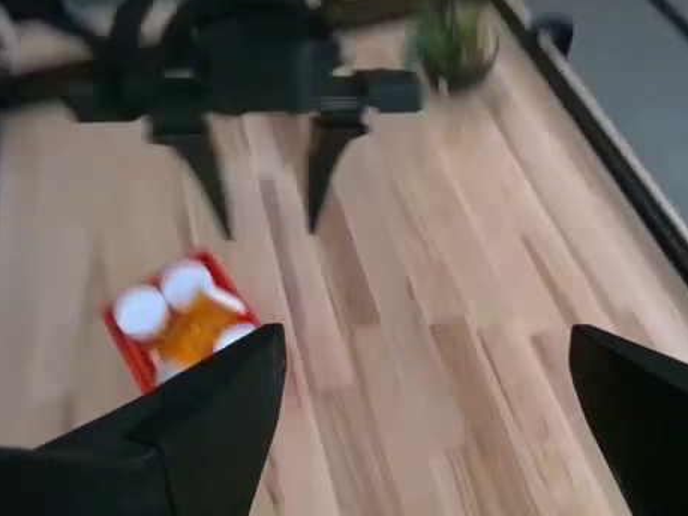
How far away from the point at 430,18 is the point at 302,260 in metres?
0.330

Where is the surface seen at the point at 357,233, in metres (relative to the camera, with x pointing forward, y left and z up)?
(0.556, -0.017, 0.028)

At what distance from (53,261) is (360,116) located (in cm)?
45.8

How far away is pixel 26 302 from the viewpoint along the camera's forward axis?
1.824ft

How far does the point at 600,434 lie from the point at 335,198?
0.505 m

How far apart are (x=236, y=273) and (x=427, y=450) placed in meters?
0.272

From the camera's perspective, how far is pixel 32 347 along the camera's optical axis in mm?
529

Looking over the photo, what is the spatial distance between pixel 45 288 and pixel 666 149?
1.814 m

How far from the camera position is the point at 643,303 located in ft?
1.562

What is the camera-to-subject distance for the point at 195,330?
17.25 inches

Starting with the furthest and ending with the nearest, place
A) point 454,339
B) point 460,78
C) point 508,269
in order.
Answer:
point 460,78
point 508,269
point 454,339

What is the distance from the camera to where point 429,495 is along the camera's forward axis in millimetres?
417

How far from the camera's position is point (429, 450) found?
434 mm

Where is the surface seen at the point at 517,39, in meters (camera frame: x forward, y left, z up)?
(0.684, -0.252, 0.316)

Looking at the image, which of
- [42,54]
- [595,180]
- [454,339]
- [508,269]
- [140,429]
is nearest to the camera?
[140,429]

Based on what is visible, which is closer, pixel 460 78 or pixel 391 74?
pixel 391 74

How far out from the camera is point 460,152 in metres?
0.597

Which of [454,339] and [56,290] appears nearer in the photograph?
[454,339]

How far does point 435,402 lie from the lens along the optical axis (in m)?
0.454

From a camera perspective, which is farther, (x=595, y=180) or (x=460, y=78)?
(x=460, y=78)

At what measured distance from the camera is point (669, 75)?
1756 mm

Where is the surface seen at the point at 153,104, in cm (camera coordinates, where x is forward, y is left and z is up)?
(26.0, 9.7, 7.9)

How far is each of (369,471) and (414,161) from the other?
14.05 inches
